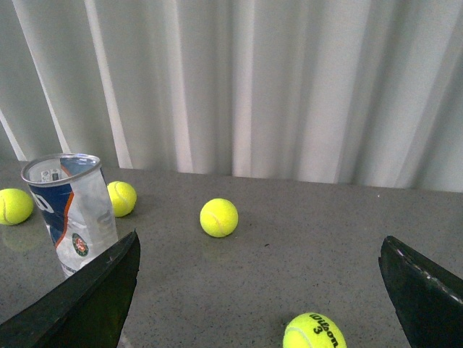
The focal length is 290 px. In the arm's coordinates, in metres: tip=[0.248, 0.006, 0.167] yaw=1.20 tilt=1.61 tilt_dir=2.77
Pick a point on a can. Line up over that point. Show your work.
Can: pixel (66, 184)
Where the gripper would land: below the image
Error right in the image ≈ -0.190 m
Error up in the image ≈ 0.194 m
Image right, in the arm's axes = (cos(yaw), sin(yaw)) = (cos(1.20), sin(1.20)) = (0.362, 0.932)
Image up, in the arm's axes = (-sin(yaw), cos(yaw)) = (-0.932, 0.362)
Move = error right × image right + error up × image up = -0.190 × (0.362, 0.932) + 0.194 × (-0.932, 0.362) = (-0.250, -0.107) m
Goal = tip + move = (0.248, 0.006) + (-0.250, -0.107) = (-0.002, -0.101) m
Distance to move = √((-0.250)² + (-0.107)²) = 0.272 m
Lined up to begin with (within 0.02 m)? 0.272 ≥ 0.02, so no
